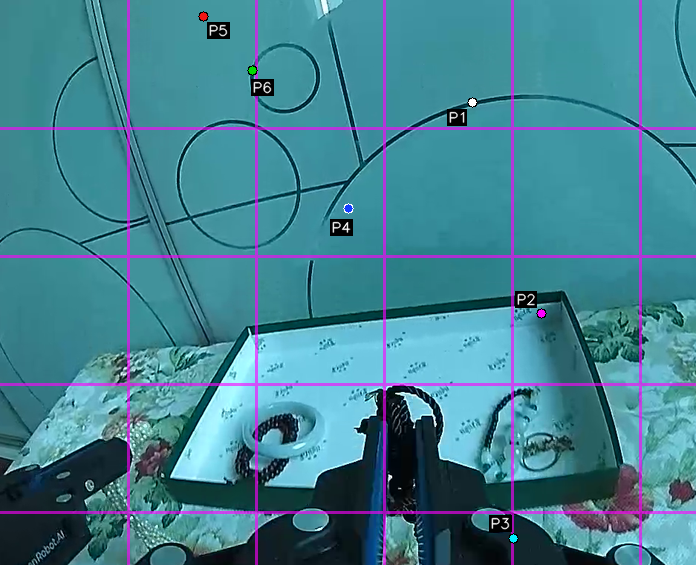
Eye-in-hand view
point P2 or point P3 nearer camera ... point P3
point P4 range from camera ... 47.2cm
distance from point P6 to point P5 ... 8.3cm
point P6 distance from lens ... 41.8cm
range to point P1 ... 39.3cm
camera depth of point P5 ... 39.6cm
